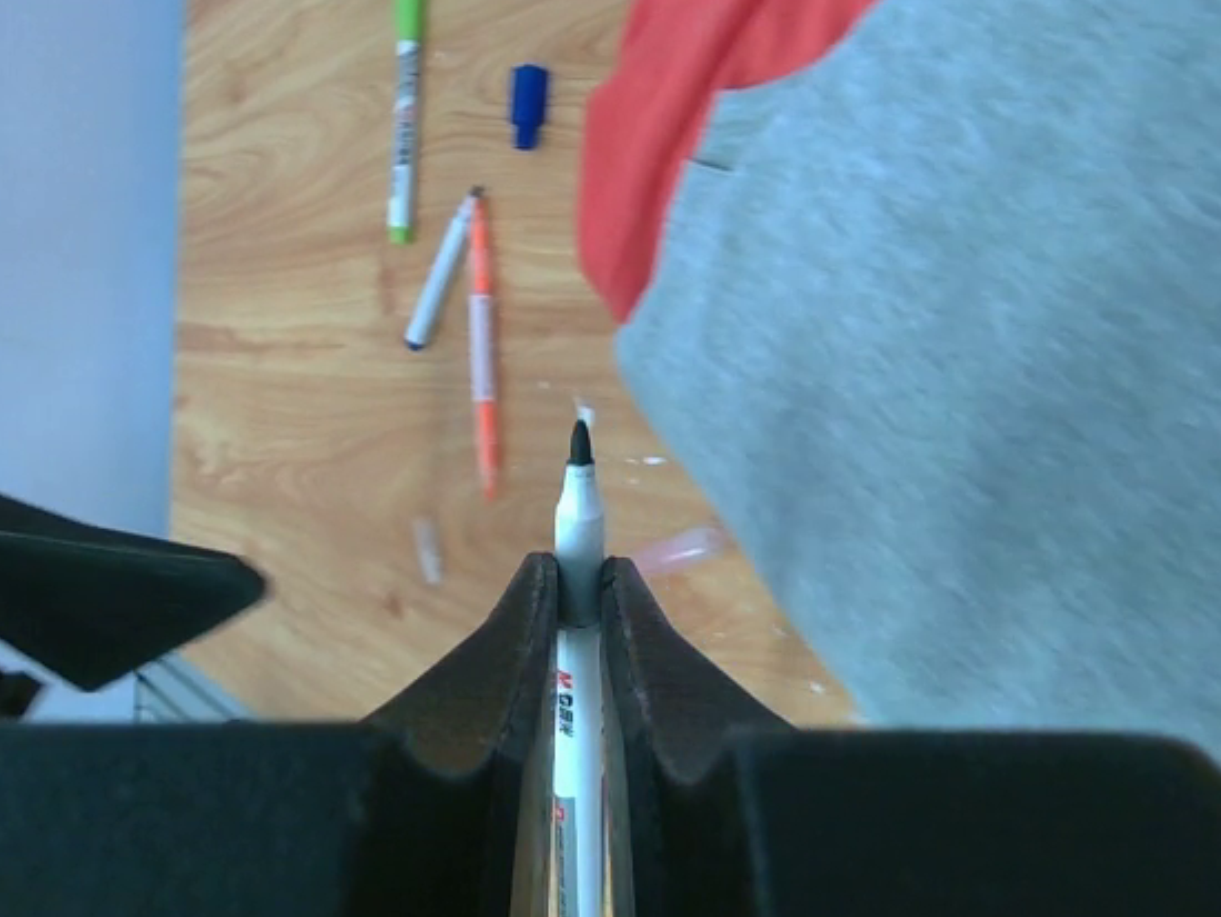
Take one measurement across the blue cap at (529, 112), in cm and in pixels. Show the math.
Actual size ≈ 3.4 cm
Edge pixels: (529, 65), (529, 149)
Apparent size = 149 − 65 = 84 px
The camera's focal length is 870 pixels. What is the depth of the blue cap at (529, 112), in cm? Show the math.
Depth = focal length × actual size ÷ apparent size = 870 × 3.4 ÷ 84 = 35.2 cm
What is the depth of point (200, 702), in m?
0.654
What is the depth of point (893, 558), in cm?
22.1
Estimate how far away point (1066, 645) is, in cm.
19.4
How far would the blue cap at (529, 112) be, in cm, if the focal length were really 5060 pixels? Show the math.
Depth = focal length × actual size ÷ apparent size = 5060 × 3.4 ÷ 84 = 204.8 cm
